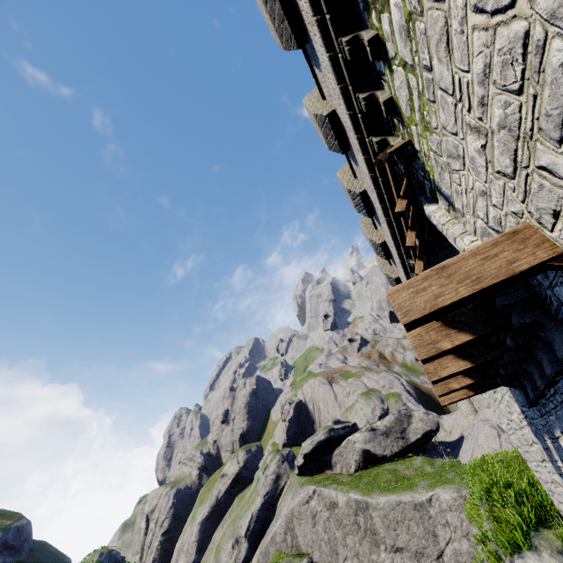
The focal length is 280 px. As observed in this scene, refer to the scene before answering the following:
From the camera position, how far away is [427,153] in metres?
4.91

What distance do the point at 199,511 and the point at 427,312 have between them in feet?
231

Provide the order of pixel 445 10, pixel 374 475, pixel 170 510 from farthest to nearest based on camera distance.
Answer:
pixel 170 510, pixel 374 475, pixel 445 10

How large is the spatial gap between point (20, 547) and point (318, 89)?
2782 inches

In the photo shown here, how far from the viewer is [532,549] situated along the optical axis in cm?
1098

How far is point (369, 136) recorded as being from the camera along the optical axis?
20.9 ft

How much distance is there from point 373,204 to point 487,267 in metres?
7.23

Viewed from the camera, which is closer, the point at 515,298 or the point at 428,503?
the point at 515,298

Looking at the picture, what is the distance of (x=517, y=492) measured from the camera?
516 inches

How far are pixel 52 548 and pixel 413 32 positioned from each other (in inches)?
3213

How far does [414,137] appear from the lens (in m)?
5.05

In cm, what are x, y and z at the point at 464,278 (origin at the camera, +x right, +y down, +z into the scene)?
(217, -4, 335)

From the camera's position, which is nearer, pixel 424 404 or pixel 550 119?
pixel 550 119

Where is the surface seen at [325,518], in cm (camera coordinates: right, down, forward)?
(461, 2511, 2981)

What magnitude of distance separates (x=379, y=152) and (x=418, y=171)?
1335mm

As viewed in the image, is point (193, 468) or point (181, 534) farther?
point (193, 468)

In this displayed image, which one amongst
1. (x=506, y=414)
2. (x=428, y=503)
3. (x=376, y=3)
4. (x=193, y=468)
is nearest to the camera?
(x=376, y=3)

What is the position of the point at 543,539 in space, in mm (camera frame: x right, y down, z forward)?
(10212, 10075, 10984)

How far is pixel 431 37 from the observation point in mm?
3211

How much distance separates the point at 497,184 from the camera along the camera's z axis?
3479mm

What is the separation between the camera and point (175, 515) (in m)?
57.7

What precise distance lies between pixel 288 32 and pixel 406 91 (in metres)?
3.74

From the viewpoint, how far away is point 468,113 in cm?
329
